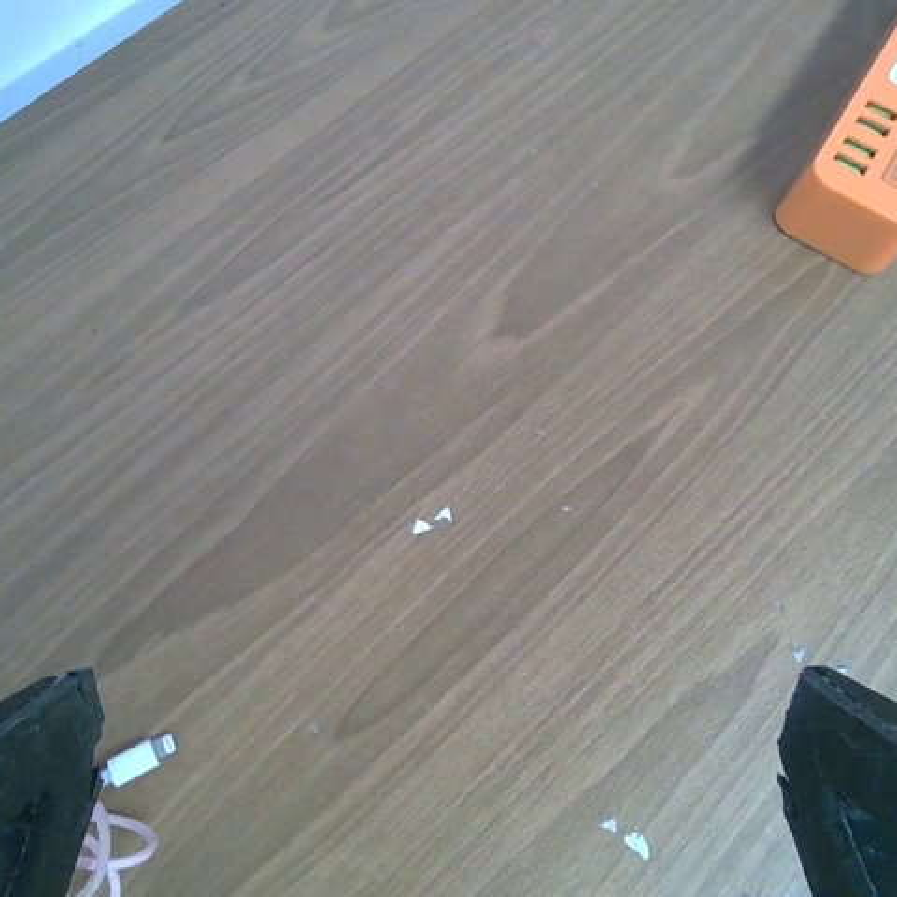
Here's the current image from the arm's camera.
Were the photo printed and hung upside down on a wall, which of the orange power strip or the white plug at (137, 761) would be seen nearer the ceiling? Return JSON.
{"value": "the white plug"}
Which of the orange power strip or the white plug would a wiper moving upward from the image's bottom border reach sooner? Return JSON.
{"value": "the white plug"}
If a crop mistakenly cut the white plug out of the photo, which half was removed, left or right? Return JSON.
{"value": "left"}
Splitting the image with a vertical line between the orange power strip and the white plug, is the orange power strip in the right or left part? Return JSON.
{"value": "right"}
Should someone who says the orange power strip appears right of the gripper in the wrist camera view be corrected? Return JSON.
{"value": "no"}
